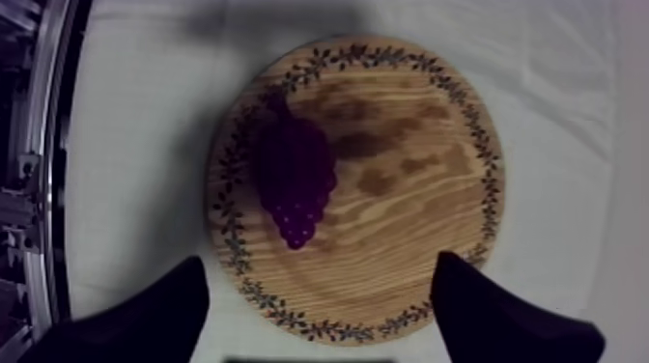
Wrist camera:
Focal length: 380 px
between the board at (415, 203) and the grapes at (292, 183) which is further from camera It's the board.
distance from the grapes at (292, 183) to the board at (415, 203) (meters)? I get 0.136 m.
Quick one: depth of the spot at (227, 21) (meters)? The spot at (227, 21) sits about 0.295 m away.
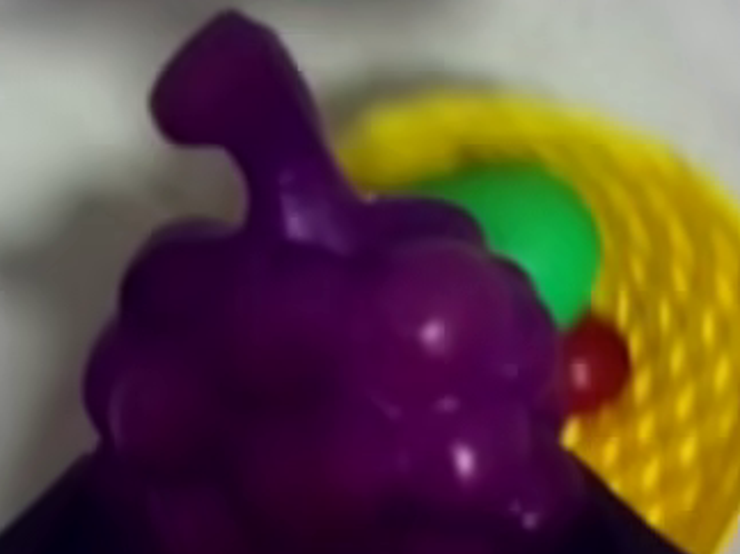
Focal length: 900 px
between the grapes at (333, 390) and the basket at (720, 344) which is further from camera It's the basket.
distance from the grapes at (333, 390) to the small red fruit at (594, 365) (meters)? I get 0.232 m.
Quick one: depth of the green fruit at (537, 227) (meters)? The green fruit at (537, 227) sits about 0.279 m away.
